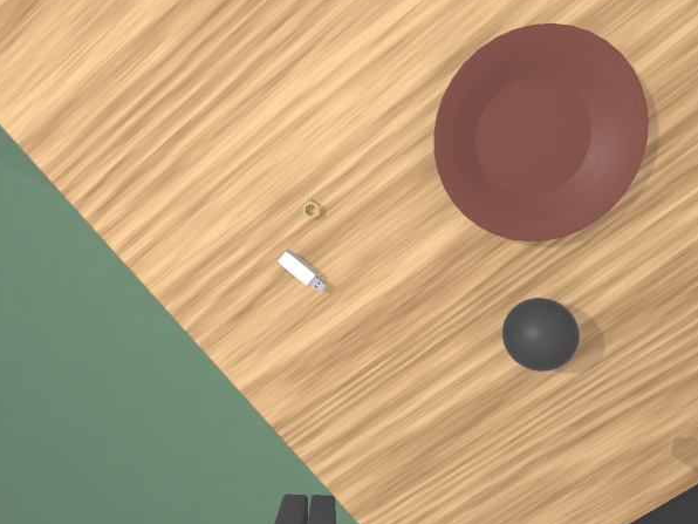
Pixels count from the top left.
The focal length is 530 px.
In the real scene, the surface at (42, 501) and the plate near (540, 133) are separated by 1652 mm, point to point.
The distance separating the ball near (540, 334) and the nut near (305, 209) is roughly 201 mm.
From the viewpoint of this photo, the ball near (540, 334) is 388 mm away.
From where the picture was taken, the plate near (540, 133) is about 404 mm away.
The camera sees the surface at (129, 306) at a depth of 1339 mm.
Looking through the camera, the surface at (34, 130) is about 421 mm away.
